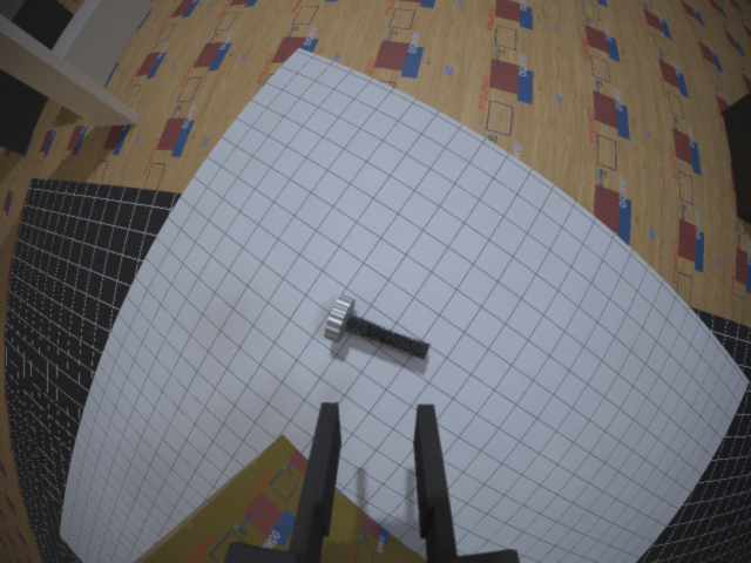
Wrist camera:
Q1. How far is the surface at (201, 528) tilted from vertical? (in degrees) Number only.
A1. 0

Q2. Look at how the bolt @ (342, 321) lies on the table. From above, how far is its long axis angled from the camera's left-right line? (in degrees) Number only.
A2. 21

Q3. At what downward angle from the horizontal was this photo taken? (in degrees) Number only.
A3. 83

